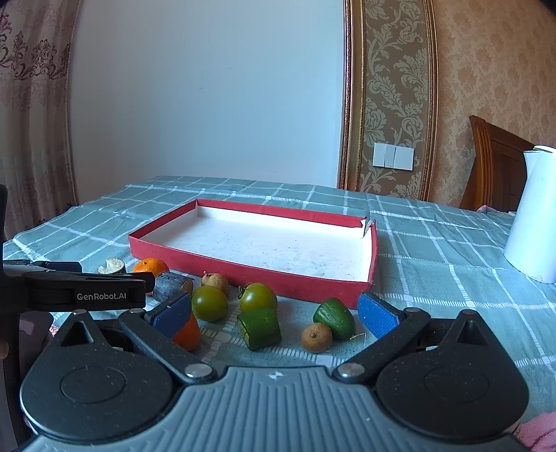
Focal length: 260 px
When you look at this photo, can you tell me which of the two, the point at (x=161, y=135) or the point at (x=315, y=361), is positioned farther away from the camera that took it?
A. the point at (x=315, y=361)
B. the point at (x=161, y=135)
B.

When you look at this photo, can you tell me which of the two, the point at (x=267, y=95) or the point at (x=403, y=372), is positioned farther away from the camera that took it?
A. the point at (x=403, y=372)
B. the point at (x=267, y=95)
B.

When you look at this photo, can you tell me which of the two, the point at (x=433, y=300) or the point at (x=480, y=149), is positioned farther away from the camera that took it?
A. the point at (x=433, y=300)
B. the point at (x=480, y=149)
B.

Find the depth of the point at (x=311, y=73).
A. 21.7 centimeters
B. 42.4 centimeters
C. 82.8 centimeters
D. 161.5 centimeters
C.

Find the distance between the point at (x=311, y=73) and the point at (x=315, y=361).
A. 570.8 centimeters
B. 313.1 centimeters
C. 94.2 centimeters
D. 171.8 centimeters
C.

